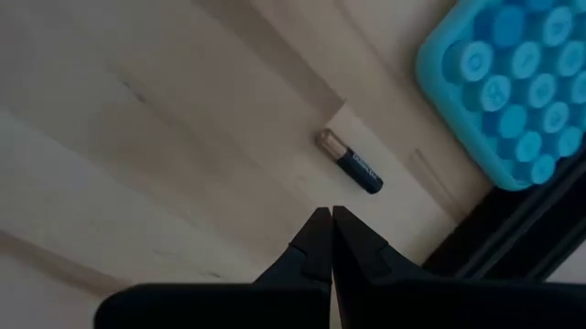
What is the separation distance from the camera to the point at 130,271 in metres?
0.137

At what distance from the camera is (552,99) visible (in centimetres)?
13.9

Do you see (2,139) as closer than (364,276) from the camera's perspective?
No

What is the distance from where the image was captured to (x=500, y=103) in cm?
13.0

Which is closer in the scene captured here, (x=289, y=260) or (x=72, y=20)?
(x=289, y=260)

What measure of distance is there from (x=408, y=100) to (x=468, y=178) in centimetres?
6.5

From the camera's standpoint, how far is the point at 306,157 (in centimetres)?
14.2

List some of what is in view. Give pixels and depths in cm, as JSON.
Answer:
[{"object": "blue calculator", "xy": [509, 82], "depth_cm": 12.8}]

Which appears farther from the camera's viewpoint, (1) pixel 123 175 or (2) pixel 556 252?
(2) pixel 556 252

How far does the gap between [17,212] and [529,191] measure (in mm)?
245

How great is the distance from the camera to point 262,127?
13.3cm

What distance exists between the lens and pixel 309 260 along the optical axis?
0.065 meters

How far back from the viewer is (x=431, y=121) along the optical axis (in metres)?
0.155

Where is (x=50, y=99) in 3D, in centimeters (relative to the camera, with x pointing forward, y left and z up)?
(10.8, 9.0, 2.4)

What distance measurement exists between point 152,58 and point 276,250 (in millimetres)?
105

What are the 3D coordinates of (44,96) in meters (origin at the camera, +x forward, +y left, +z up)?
(0.108, 0.091, 0.025)

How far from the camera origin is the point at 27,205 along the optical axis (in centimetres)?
11.7

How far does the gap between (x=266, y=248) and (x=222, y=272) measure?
0.025 meters
